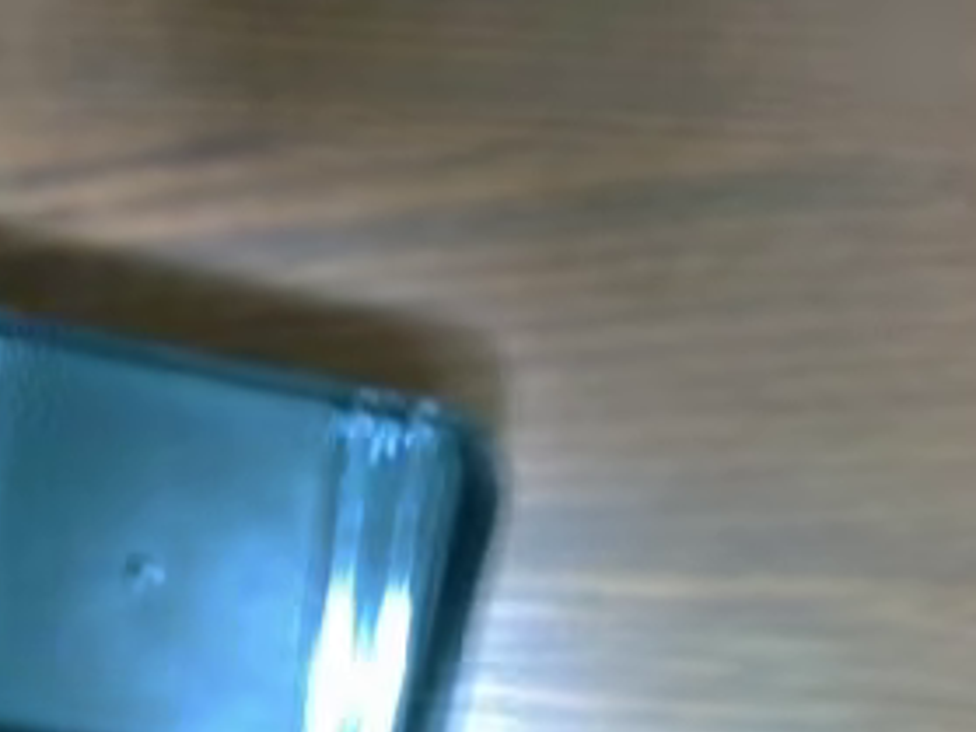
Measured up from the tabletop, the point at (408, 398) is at 0.0 cm.
